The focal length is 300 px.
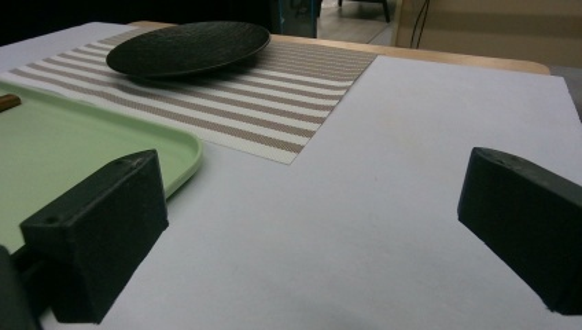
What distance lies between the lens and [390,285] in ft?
0.48

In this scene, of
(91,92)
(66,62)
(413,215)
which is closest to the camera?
(413,215)

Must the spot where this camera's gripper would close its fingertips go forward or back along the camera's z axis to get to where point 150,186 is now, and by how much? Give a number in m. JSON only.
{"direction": "back", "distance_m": 0.031}

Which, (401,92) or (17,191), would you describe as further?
(401,92)

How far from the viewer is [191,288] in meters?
0.15

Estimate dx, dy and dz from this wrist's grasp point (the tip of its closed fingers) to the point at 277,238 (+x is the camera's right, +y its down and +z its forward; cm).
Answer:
(-1.6, 3.4, 6.0)

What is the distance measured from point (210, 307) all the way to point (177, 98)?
0.777 ft

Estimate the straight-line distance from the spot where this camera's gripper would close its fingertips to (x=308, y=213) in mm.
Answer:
76

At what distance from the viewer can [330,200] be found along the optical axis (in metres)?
0.19

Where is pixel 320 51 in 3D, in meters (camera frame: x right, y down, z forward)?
(0.042, -0.157, 0.407)

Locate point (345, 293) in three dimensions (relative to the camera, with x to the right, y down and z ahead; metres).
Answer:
(0.027, 0.062, 0.146)

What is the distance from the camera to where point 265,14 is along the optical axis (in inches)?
59.31

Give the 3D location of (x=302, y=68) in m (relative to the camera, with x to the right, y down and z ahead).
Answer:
(0.016, -0.119, 0.363)

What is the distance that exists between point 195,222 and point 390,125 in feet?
0.57

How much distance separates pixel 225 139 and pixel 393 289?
0.17 meters

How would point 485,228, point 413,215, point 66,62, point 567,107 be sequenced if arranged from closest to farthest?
point 485,228, point 413,215, point 567,107, point 66,62

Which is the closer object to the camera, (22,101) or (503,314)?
(503,314)

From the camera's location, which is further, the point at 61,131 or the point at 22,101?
the point at 22,101

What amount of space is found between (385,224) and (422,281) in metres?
0.04

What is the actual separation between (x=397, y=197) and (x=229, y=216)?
10.8 centimetres

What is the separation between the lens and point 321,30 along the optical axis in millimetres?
2865

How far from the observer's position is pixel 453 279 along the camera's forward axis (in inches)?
5.81

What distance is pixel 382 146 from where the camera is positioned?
0.763 feet

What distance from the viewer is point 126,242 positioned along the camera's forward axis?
7.0 cm

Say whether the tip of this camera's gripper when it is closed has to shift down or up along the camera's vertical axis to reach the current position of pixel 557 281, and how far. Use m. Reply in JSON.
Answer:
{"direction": "down", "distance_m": 0.017}

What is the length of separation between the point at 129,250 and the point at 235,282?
91mm

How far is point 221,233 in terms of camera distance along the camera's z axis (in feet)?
0.58
